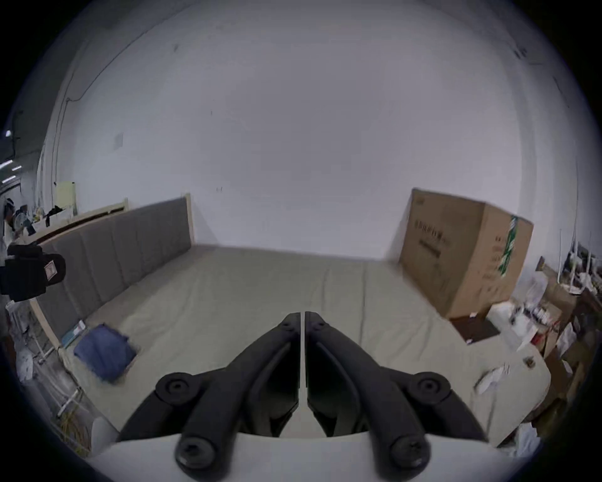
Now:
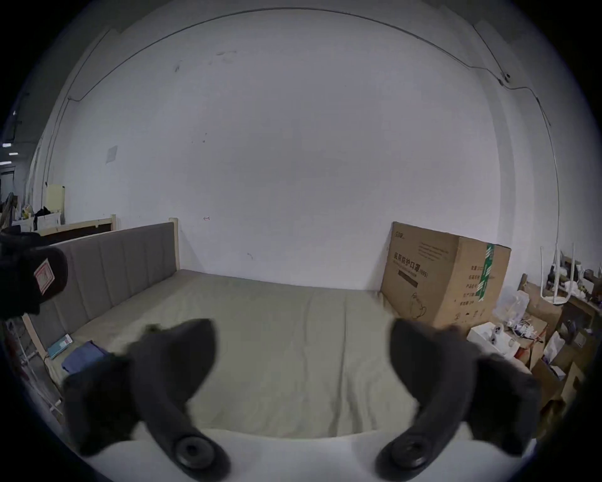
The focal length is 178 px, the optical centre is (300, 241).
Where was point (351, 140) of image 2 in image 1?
[365, 103]
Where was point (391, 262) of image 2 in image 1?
[411, 231]
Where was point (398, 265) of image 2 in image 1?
[418, 233]
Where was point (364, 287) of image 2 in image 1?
[383, 258]
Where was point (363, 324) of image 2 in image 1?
[383, 294]
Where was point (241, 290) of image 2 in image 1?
[257, 260]
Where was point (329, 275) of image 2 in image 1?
[347, 244]
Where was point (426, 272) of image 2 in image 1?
[449, 241]
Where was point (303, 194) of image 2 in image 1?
[318, 159]
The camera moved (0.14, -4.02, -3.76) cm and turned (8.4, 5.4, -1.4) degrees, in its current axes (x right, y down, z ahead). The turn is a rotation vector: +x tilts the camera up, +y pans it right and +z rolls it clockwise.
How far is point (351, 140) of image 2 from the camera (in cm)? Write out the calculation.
Match in image 1: (365, 103)
Lens distortion: too large to triangulate
Estimated depth: about 99.8 cm
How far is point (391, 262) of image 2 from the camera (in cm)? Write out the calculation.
Match in image 1: (411, 231)
Lens distortion: too large to triangulate
Estimated depth: about 107.7 cm
